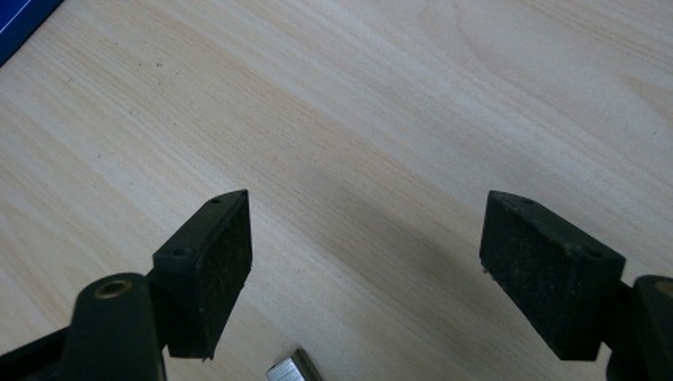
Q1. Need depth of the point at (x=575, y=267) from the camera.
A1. 6.5 cm

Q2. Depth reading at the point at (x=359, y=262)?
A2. 13.4 cm

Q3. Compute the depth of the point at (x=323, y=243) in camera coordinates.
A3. 13.8 cm

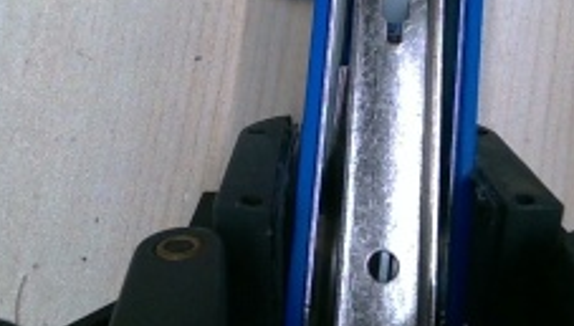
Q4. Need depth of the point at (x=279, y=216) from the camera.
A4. 7.4 cm

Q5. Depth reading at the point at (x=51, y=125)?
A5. 11.1 cm

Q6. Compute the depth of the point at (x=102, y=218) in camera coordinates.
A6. 11.1 cm

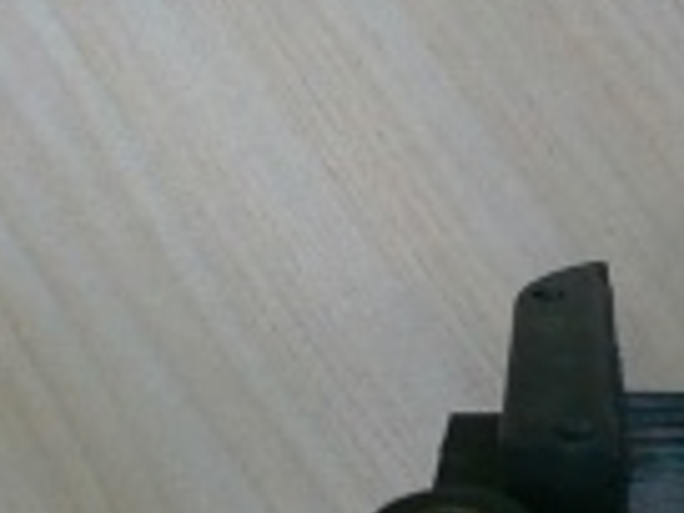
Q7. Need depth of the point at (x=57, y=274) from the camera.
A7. 15.2 cm

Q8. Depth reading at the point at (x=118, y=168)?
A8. 15.0 cm

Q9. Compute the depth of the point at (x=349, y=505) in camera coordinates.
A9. 14.0 cm

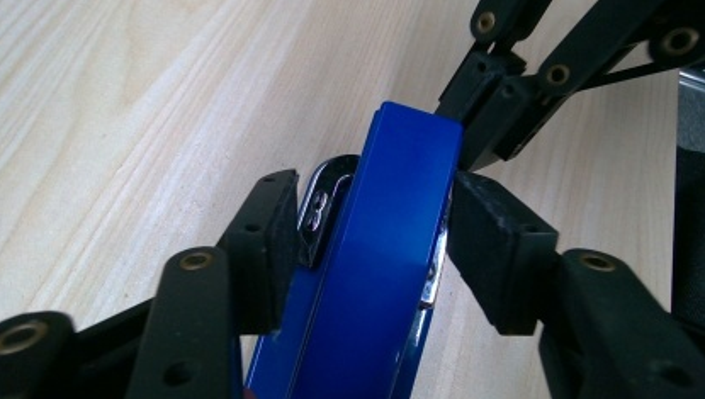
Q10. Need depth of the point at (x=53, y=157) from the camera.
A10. 14.6 cm

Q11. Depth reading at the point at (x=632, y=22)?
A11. 7.8 cm

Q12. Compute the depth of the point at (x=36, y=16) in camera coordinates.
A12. 16.7 cm

